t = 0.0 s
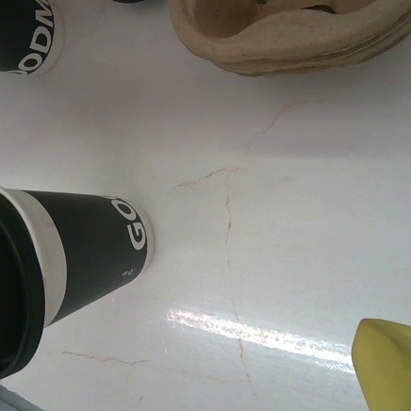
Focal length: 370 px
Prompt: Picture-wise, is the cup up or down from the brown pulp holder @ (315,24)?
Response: down

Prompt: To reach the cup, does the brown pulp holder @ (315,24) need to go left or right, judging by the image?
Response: left

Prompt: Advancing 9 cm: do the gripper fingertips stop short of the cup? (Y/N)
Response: N

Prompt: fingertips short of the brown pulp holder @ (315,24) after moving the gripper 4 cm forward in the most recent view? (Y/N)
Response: Y

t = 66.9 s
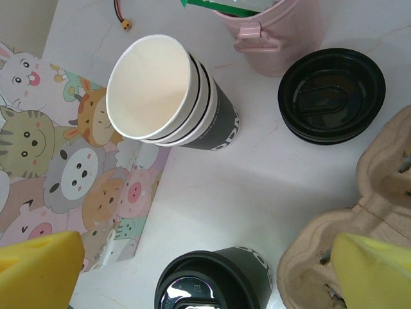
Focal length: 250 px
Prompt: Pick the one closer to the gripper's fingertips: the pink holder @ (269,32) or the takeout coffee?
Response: takeout coffee

